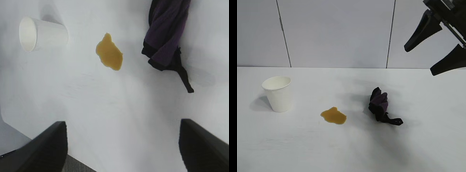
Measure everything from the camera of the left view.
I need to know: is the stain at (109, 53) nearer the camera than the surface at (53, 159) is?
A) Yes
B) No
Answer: B) No
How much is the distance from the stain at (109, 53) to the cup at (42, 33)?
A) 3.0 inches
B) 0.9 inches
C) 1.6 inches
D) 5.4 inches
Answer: D) 5.4 inches
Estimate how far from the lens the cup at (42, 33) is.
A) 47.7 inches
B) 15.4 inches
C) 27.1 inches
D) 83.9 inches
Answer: B) 15.4 inches
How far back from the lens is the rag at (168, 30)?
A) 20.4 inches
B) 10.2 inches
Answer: B) 10.2 inches
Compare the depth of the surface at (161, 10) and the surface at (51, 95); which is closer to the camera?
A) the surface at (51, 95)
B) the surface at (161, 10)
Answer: B) the surface at (161, 10)
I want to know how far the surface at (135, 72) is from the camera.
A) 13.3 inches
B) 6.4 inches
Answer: A) 13.3 inches
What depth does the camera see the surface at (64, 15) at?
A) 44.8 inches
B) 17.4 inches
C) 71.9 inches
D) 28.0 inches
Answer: B) 17.4 inches
